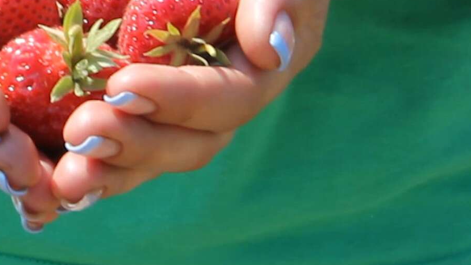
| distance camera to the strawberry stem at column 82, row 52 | 68.5cm |
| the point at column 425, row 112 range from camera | 76.9cm |
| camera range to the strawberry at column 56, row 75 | 67.5cm |
